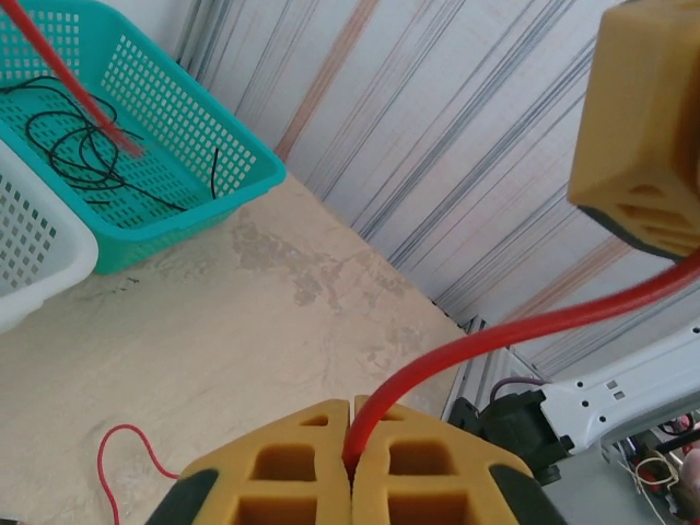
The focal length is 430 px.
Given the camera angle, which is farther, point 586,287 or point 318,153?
point 318,153

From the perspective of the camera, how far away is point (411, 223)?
29.85 inches

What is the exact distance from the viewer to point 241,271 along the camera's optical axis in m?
0.53

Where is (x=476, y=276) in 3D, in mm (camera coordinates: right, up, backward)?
(229, -29, -746)

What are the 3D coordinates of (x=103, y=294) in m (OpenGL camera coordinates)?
(-0.237, -0.034, -0.414)

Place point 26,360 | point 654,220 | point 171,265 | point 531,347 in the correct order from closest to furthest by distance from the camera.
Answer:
point 654,220, point 26,360, point 171,265, point 531,347

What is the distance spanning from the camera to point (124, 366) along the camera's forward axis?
1.252 feet

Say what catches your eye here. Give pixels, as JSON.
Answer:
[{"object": "red cable", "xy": [459, 350]}]

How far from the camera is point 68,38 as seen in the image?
540 mm

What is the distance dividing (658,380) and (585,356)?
36.9 cm

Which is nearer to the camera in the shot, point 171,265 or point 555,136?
point 171,265

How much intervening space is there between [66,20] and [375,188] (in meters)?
0.50

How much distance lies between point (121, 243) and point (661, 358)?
482mm

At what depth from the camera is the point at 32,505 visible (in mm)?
290

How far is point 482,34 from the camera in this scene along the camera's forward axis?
1.967 ft

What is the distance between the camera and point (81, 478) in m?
0.31

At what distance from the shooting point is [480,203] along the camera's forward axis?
0.69 meters

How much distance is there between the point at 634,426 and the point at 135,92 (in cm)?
70.4
